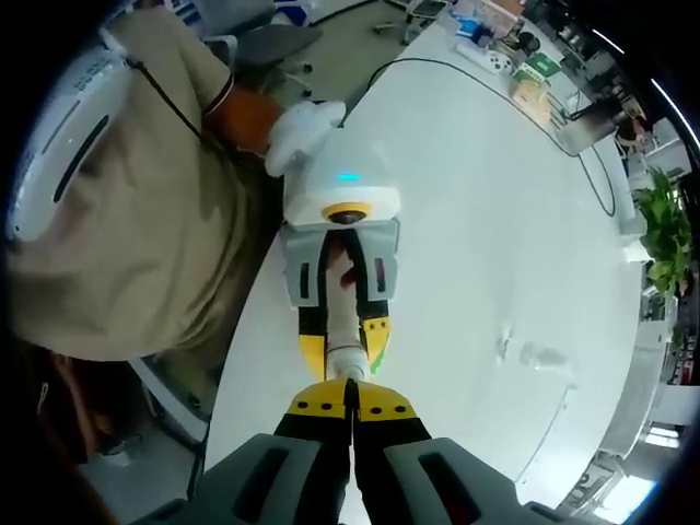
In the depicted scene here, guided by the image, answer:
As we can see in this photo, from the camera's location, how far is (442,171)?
27.0 cm

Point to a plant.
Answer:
(662,231)

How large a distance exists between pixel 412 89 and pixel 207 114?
0.320 meters

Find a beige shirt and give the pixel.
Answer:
[131,219]

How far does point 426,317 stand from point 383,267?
96 millimetres

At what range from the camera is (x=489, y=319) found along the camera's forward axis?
25.3cm

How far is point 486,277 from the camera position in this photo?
0.259 meters

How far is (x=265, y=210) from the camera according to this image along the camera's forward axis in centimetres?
29.2

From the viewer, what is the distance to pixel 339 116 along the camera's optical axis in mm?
118

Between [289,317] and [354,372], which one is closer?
[354,372]

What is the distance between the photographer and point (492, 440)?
238 mm

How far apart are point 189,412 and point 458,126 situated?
0.604 meters

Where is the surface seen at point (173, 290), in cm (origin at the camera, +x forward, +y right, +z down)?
(19.4, -20.2, 2.2)

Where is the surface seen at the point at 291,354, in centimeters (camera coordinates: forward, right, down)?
(21.8, -6.8, 8.6)

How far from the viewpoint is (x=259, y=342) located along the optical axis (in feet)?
0.707

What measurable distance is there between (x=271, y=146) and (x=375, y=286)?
12.4cm

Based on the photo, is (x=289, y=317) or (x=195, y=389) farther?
(x=195, y=389)

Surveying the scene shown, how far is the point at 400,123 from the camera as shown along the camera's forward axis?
27.2 cm

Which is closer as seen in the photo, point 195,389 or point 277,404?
point 277,404
